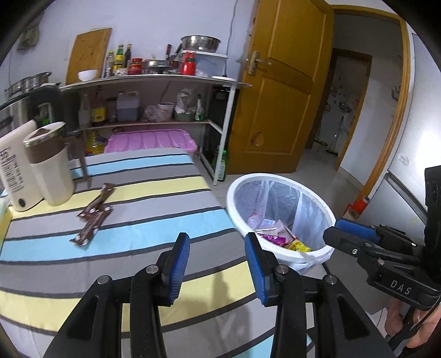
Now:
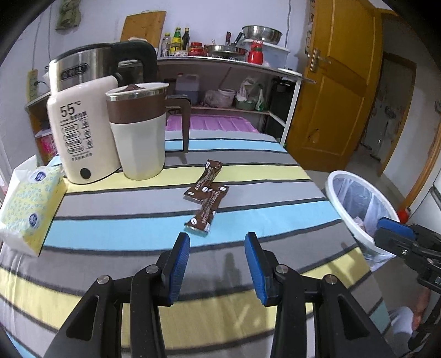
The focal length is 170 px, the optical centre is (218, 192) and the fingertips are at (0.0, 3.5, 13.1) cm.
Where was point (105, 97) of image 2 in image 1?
[23, 143]
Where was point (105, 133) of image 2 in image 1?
[30, 169]
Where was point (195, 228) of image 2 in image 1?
[76, 243]
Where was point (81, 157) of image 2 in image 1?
[17, 190]
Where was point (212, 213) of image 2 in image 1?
[93, 230]
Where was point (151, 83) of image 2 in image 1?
[55, 122]
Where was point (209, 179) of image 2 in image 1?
[97, 202]
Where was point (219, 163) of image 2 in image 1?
[112, 185]
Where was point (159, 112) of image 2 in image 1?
[59, 149]
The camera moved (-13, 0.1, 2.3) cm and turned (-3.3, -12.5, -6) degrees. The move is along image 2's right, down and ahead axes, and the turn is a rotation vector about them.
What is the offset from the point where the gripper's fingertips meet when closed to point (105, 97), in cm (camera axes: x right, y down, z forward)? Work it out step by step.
In image 1: (23, 143)
Lens distortion: too large to triangulate
Depth by eye ~ 16.9 cm
Right of the camera ~ -15.8 cm
Down from the camera ~ -13.2 cm
Offset = (right, down, depth) - fingertips = (-15.8, -13.2, 16.9) - (0.0, 3.5, 13.1) = (-15.8, -16.7, 3.8) cm
Between the fingers? no
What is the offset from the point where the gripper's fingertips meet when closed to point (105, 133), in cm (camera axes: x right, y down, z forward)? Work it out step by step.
In image 1: (30, 169)
Lens distortion: too large to triangulate
Depth by eye ~ 20.1 cm
Right of the camera ~ -16.8 cm
Down from the camera ~ -8.8 cm
Offset = (right, down, depth) - fingertips = (-16.8, -8.8, 20.1) - (0.0, 3.5, 13.1) = (-16.8, -12.3, 7.0) cm
Between the fingers? no
